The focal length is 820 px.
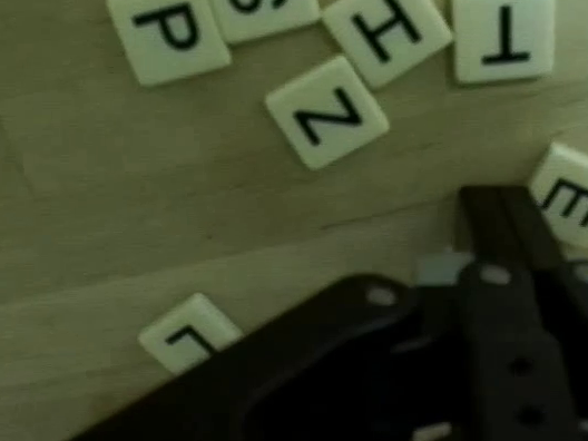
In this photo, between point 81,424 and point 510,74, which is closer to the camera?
point 510,74

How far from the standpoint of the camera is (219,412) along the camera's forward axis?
98 mm

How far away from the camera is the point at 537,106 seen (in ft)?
0.527

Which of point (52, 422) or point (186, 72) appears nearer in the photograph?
point (186, 72)

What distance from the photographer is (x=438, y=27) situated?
0.149m

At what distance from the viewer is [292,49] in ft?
0.514

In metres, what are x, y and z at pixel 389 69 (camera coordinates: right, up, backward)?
(0.018, 0.029, -0.154)

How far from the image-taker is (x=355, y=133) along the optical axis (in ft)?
0.528

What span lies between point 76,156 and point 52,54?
0.073ft

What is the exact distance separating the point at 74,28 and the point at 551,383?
0.111 meters

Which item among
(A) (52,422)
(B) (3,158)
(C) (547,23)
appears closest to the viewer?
(C) (547,23)

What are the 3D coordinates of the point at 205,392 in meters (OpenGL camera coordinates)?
(-0.011, -0.021, -0.101)

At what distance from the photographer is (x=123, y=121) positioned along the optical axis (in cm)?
16.7

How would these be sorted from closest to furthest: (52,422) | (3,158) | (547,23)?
1. (547,23)
2. (3,158)
3. (52,422)

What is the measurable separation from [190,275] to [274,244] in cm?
2.1

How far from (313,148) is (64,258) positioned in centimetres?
6.3

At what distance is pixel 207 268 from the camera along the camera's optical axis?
0.185 metres

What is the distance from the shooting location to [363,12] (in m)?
0.149

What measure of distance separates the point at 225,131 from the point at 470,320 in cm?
7.5

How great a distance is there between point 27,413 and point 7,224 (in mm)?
54

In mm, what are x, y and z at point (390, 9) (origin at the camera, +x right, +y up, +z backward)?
(18, 39, -148)

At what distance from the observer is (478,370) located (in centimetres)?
9.7
